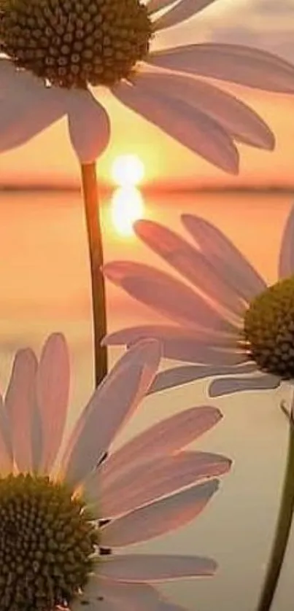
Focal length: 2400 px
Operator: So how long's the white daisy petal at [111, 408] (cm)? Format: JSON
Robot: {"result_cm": 2.7}
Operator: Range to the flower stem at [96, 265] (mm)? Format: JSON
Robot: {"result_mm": 410}
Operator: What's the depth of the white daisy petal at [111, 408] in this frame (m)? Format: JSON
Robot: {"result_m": 0.393}
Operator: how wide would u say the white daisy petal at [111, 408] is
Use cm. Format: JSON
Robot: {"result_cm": 0.7}
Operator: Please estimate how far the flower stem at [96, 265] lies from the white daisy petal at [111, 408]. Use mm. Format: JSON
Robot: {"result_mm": 29}
